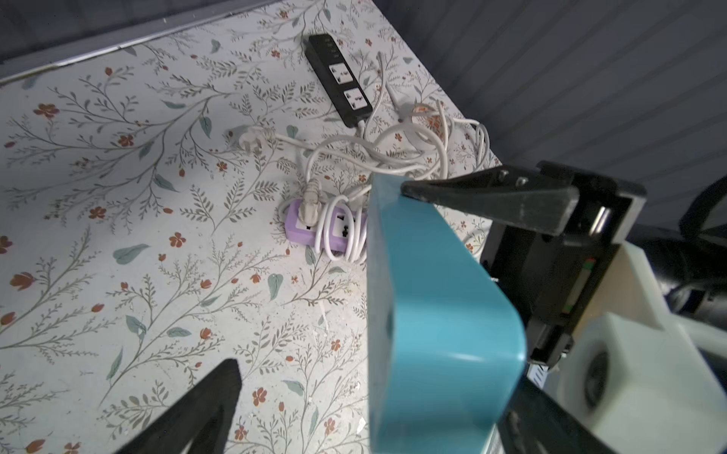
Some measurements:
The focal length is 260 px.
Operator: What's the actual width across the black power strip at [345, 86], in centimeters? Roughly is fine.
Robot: 6 cm wide.
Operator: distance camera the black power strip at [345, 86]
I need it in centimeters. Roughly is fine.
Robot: I'd estimate 44 cm.
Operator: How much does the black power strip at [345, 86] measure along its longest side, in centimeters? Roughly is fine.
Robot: Maybe 17 cm.
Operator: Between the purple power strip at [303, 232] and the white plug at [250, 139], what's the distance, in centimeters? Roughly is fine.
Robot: Roughly 14 cm in a straight line.
